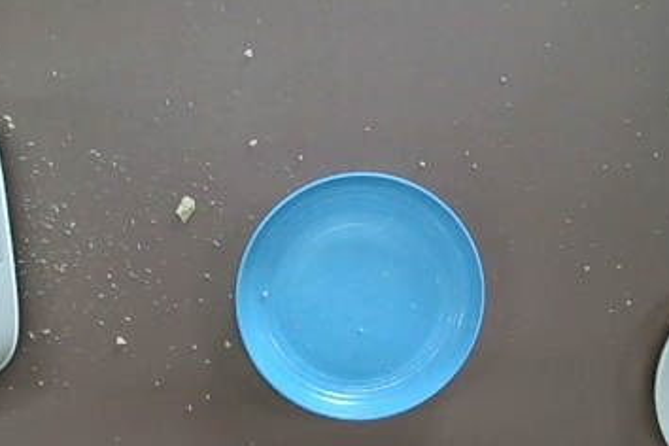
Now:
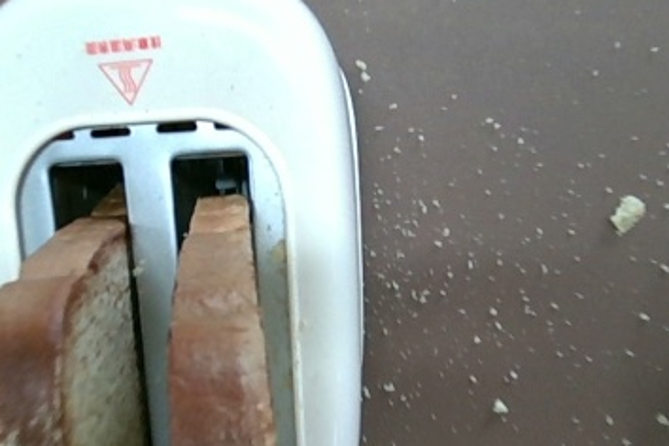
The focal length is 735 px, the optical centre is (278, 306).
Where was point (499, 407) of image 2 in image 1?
[121, 341]
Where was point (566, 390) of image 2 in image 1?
[163, 327]
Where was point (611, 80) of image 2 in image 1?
[166, 124]
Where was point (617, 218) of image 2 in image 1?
[179, 211]
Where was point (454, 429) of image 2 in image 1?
[93, 359]
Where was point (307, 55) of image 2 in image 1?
out of view
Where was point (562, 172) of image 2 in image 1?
[142, 183]
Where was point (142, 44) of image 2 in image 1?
out of view
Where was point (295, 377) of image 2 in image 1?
out of view
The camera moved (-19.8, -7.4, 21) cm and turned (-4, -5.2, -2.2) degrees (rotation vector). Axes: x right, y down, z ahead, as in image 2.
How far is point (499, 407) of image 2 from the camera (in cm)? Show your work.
In image 1: (121, 341)
Lens distortion: small
Corrected for the turn = (121, 341) rotated by (4, 5.2, 2.2) degrees = (189, 285)
Parallax in x = 189 - 499 = -310 px
Pixels from centre = 189 - 278 = -89 px
Depth = (focal length · move right - pixels from centre · move ahead) / parallax = (735 · (-19.8) - (-89) · 21) / (-310) = (-14553 - (-1869)) / (-310) = -12684 / (-310) = 40.9 cm
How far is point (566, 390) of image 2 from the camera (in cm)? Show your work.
In image 1: (163, 327)
Lens distortion: small
Corrected for the turn = (163, 327) rotated by (4, 5.2, 2.2) degrees = (231, 273)
Parallax in x = 231 - 566 = -335 px
Pixels from centre = 231 - 278 = -47 px
Depth = (focal length · move right - pixels from centre · move ahead) / parallax = (735 · (-19.8) - (-47) · 21) / (-335) = (-14553 - (-987)) / (-335) = -13566 / (-335) = 40.5 cm
